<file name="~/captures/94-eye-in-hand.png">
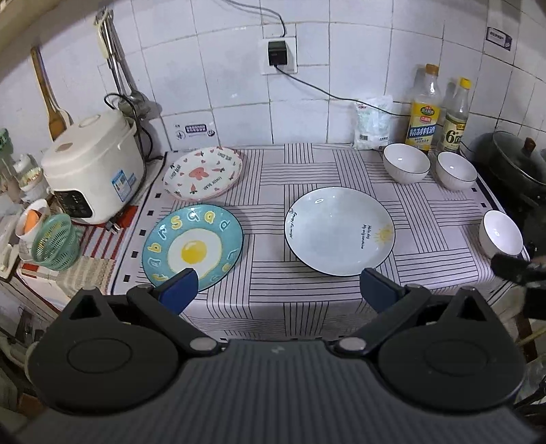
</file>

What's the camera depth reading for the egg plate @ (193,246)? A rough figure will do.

0.47 meters.

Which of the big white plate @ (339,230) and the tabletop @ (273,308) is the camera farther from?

The big white plate.

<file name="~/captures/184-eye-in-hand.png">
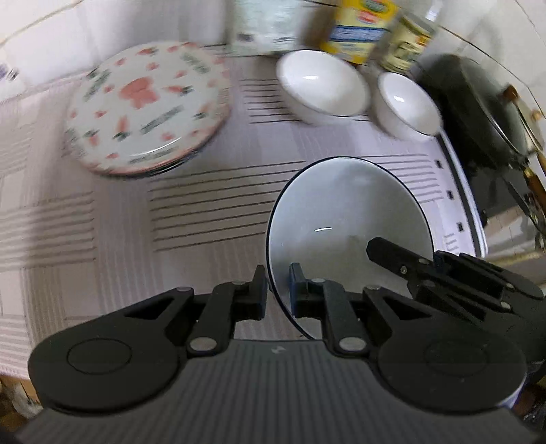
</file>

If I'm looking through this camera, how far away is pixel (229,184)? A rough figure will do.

0.28 meters.

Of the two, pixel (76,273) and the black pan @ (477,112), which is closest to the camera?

Pixel (76,273).

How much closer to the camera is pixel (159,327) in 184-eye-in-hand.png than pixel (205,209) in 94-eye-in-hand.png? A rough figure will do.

0.44 meters.

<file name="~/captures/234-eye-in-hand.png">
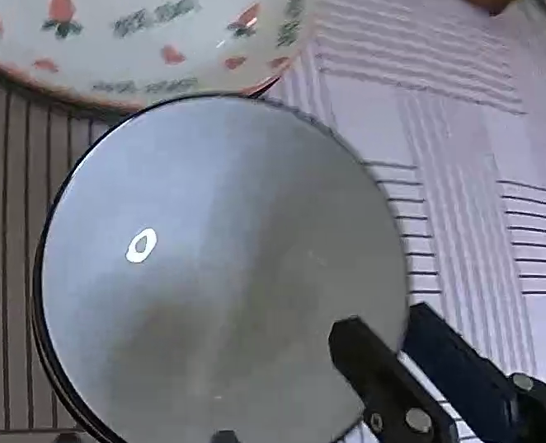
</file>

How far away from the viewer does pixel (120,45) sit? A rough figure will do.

0.29 meters.

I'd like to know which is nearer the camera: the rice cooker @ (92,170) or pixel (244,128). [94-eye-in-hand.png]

The rice cooker @ (92,170).

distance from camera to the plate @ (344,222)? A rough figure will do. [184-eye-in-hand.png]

0.19 meters.

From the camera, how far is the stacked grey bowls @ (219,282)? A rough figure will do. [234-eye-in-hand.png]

0.17 meters.

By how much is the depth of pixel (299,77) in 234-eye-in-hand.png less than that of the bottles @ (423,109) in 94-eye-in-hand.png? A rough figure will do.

0.16 meters.

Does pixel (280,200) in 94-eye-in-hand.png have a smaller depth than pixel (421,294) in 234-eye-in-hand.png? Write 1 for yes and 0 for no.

0

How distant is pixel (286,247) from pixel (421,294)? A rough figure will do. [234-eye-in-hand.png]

0.18 meters.

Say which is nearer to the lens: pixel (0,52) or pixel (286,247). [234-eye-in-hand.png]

Pixel (286,247).

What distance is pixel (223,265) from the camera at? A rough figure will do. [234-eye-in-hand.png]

0.18 meters.

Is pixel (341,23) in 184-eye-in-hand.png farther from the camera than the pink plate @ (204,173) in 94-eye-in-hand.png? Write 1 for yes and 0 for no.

0

